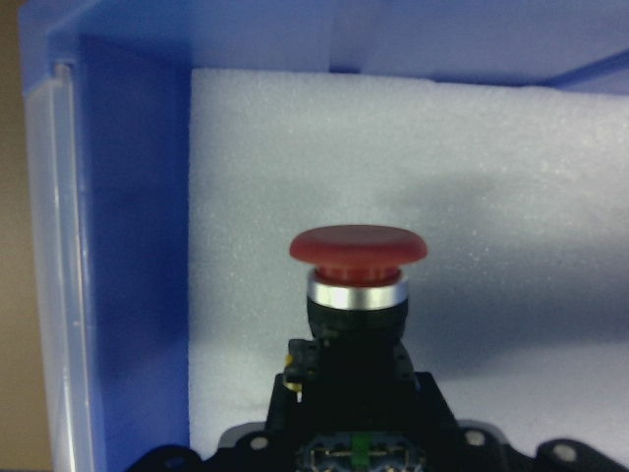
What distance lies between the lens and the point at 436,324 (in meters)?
0.18

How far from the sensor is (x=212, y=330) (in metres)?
0.19

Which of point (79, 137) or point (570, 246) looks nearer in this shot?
point (79, 137)

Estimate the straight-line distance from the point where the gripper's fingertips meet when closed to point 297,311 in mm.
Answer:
42

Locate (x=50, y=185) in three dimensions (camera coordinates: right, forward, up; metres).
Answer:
(-0.082, 0.139, 0.016)

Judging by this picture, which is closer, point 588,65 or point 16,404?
point 588,65

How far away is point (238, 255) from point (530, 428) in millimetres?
143

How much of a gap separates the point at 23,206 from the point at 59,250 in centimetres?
8.5

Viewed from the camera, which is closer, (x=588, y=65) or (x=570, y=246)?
(x=588, y=65)

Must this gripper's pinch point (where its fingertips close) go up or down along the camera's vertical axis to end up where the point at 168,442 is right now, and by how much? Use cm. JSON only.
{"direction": "down", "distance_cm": 2.5}

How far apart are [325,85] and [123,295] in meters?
0.10

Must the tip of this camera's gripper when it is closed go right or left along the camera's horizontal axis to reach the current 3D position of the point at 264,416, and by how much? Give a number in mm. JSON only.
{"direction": "left", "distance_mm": 35}

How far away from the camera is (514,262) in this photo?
0.591 feet

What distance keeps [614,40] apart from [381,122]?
7.6cm

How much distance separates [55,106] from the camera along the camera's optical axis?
0.13 m

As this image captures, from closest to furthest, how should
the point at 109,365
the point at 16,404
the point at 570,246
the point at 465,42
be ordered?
the point at 465,42 < the point at 109,365 < the point at 570,246 < the point at 16,404

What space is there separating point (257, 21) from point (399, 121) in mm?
75

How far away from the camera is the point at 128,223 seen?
0.15m

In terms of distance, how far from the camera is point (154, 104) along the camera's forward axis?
15.7 cm

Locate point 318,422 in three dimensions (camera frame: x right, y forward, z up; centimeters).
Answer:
(0.0, 12.6, -5.1)

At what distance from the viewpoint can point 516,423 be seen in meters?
0.19

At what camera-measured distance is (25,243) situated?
8.21 inches

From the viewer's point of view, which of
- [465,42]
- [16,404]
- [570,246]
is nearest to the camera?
[465,42]

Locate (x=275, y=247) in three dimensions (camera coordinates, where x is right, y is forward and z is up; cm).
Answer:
(-1.6, 18.0, -0.4)

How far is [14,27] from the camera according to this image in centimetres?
19.3

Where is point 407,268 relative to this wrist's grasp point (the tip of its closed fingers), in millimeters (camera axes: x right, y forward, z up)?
(23, 21, 45)

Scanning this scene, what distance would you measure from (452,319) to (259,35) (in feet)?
0.42
